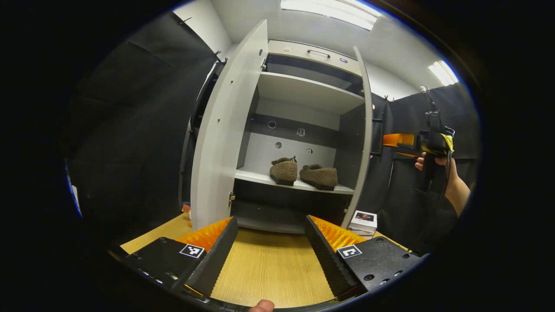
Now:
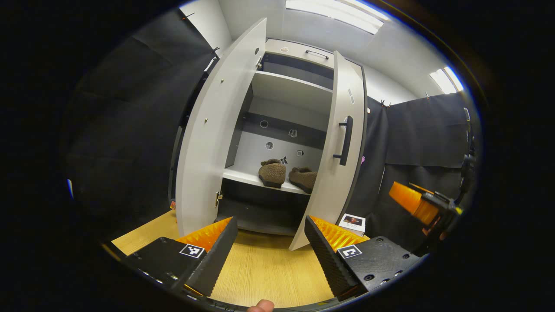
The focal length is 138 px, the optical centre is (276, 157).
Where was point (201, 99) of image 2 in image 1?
[214, 98]
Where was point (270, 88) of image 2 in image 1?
[276, 89]
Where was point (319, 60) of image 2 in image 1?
[321, 59]
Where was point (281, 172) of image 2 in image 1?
[293, 170]
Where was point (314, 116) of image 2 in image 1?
[321, 114]
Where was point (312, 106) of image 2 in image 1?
[318, 105]
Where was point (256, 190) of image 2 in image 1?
[268, 190]
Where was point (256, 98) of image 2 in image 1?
[263, 99]
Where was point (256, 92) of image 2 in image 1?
[262, 94]
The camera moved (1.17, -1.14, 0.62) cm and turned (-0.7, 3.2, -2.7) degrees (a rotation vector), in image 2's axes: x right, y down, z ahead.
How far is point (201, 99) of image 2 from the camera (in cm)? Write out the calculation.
Match in image 1: (214, 98)
Lens distortion: too large to triangulate
Depth ≈ 18.1 cm
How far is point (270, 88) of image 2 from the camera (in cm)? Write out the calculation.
Match in image 1: (276, 89)
Lens distortion: too large to triangulate
Depth ≈ 58.1 cm
